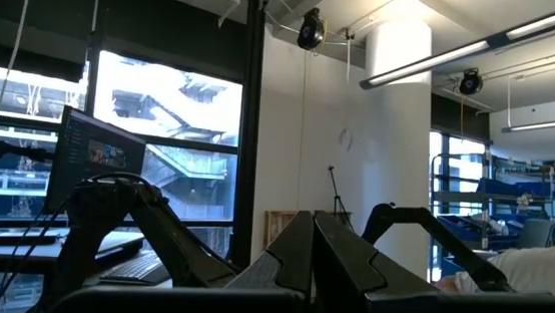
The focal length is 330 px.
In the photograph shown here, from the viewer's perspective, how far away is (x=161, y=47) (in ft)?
11.073

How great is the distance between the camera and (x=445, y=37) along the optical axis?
3.496m

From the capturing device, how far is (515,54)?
3.946 m

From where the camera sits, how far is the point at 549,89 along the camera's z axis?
4.581 meters

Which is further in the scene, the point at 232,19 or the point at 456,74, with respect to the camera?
the point at 456,74

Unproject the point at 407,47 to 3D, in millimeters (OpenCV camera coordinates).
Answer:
(1292, -1080, 3246)

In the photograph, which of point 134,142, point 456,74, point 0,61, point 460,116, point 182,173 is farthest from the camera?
point 460,116

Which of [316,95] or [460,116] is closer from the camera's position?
[316,95]

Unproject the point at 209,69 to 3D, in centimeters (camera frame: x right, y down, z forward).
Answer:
(-73.2, -93.7, 355.3)

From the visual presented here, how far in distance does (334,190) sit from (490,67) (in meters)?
2.811

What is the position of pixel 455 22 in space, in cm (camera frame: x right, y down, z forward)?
(174.1, -130.8, 318.5)

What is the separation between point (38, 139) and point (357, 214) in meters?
3.178

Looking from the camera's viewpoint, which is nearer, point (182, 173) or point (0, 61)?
point (0, 61)

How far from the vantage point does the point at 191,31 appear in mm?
3507

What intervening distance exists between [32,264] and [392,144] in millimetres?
3156

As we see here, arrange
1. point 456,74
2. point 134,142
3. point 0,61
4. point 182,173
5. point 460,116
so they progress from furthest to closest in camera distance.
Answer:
1. point 460,116
2. point 456,74
3. point 182,173
4. point 0,61
5. point 134,142

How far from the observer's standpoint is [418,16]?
321.9 centimetres

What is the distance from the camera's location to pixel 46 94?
2952 mm

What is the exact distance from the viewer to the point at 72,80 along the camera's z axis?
2.978m

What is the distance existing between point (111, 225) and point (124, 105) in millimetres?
3148

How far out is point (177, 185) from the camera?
3.473 metres

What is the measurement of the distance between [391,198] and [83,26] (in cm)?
345.1

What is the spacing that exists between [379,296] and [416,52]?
142.64 inches
